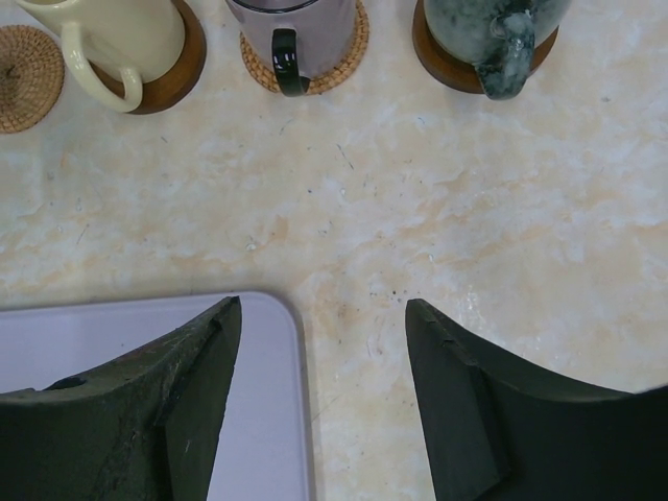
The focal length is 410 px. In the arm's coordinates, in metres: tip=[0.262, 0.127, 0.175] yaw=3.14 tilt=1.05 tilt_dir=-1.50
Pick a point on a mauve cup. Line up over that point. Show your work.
Mauve cup: pixel (300, 39)
Where the gripper would land: (353, 318)
Error right in the image ≈ -0.027 m
Error up in the image ≈ 0.175 m
Image right, in the arm's axes = (cos(yaw), sin(yaw)) = (cos(3.14), sin(3.14)) = (-1.000, 0.002)
Image up, in the arm's axes = (-sin(yaw), cos(yaw)) = (-0.002, -1.000)
Move = error right × image right + error up × image up = -0.027 × (-1.000, 0.002) + 0.175 × (-0.002, -1.000) = (0.027, -0.175) m
Target = tip + move = (0.262, 0.127) + (0.027, -0.175) = (0.289, -0.048) m
Length of the move = √(0.027² + (-0.175)²) = 0.177 m
Lined up already (within 0.02 m)? 0.177 ≥ 0.02, so no
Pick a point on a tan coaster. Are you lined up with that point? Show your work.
Tan coaster: pixel (31, 57)
Where the gripper would land: (353, 318)
Error right in the image ≈ -0.278 m
Error up in the image ≈ 0.225 m
Image right, in the arm's axes = (cos(yaw), sin(yaw)) = (cos(3.14), sin(3.14)) = (-1.000, 0.002)
Image up, in the arm's axes = (-sin(yaw), cos(yaw)) = (-0.002, -1.000)
Move = error right × image right + error up × image up = -0.278 × (-1.000, 0.002) + 0.225 × (-0.002, -1.000) = (0.278, -0.226) m
Target = tip + move = (0.262, 0.127) + (0.278, -0.226) = (0.540, -0.099) m
Length of the move = √(0.278² + (-0.226)²) = 0.358 m
Lined up (within 0.02 m)? 0.358 ≥ 0.02, so no
